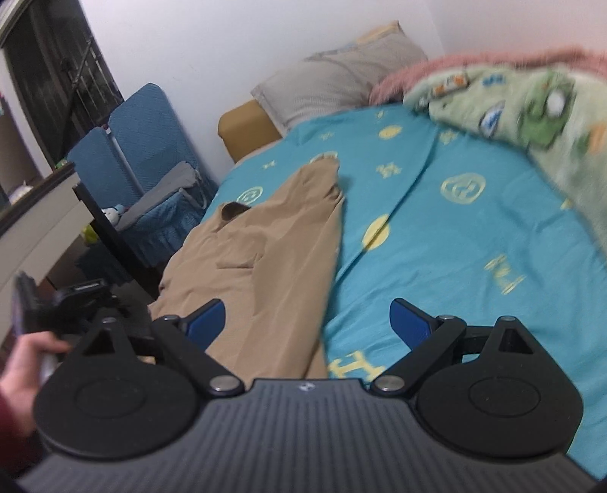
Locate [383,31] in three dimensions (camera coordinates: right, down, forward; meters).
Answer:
(0.314, -0.858, 0.921)

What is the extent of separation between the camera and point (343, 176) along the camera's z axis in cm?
57.1

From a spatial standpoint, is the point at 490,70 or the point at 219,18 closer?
the point at 490,70

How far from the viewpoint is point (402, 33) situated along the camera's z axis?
0.92 m

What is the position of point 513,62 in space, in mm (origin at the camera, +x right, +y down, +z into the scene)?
(477, -405, 428)

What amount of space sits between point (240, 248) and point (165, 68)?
1.15 meters

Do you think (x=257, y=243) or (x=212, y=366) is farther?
(x=257, y=243)

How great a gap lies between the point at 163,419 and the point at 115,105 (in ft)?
5.52

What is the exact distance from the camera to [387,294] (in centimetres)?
29.3

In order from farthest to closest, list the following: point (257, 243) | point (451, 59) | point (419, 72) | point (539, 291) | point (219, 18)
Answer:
point (219, 18) → point (419, 72) → point (451, 59) → point (257, 243) → point (539, 291)

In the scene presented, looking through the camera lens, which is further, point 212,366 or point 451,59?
point 451,59

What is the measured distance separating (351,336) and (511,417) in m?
0.24

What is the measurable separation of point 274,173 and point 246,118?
47.8 cm

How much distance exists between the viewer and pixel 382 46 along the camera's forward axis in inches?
35.29

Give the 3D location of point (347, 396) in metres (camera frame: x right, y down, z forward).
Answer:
(0.008, 0.032, 0.050)

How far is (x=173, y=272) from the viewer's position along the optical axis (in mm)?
524

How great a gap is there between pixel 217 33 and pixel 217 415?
137.2 cm

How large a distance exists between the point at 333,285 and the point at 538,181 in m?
0.36

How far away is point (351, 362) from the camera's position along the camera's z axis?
0.24 metres

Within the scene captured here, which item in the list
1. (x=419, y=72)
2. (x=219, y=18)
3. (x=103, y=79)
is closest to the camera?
(x=419, y=72)

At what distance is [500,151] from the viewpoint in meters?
0.43

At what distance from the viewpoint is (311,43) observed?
101.5 cm

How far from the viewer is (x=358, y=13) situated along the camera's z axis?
93.4cm
